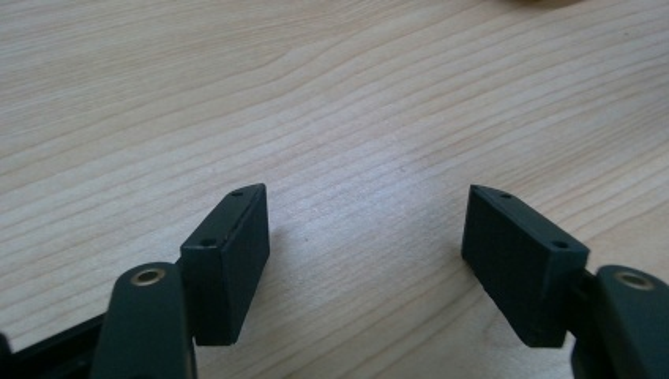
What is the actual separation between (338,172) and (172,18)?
11.5cm

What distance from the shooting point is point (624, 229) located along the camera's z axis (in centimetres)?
11.3

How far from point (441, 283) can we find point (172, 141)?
10.7 centimetres

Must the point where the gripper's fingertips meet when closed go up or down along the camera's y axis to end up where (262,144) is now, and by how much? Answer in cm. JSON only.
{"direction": "up", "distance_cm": 2.3}

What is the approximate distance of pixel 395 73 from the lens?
144mm

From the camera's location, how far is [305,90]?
5.49 inches

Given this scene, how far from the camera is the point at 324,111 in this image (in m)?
0.135

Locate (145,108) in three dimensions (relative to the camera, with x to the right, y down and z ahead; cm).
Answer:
(-7.5, -3.2, 13.5)

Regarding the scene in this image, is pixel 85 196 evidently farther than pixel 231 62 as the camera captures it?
No

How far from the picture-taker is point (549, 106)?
13.7cm

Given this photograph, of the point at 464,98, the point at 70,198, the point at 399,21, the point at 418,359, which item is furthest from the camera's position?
the point at 399,21

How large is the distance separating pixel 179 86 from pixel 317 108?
5.9 cm

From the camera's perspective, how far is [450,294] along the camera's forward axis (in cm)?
10.4

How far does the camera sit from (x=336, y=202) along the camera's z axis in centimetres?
11.7

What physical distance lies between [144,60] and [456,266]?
150 millimetres

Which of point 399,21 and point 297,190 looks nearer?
point 297,190

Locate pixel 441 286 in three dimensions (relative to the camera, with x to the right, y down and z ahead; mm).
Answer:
(33, 30, 105)

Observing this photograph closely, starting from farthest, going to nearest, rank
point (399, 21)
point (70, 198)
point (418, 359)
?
point (399, 21)
point (70, 198)
point (418, 359)

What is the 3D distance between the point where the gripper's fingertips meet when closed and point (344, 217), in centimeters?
0.8

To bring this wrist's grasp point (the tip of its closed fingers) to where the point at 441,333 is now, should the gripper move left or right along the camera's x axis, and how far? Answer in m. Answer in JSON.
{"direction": "right", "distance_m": 0.021}

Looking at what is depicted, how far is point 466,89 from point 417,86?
0.067 feet

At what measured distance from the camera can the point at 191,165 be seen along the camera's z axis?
12.3 centimetres

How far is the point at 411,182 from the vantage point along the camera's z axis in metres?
0.121

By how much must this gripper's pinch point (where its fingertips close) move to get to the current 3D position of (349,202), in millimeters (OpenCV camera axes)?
(-5, -2, 5)

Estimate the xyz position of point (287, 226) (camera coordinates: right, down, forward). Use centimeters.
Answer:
(-1.5, 1.2, 11.3)

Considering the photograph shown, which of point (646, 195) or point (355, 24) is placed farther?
point (355, 24)

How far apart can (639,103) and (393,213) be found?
11.5 cm
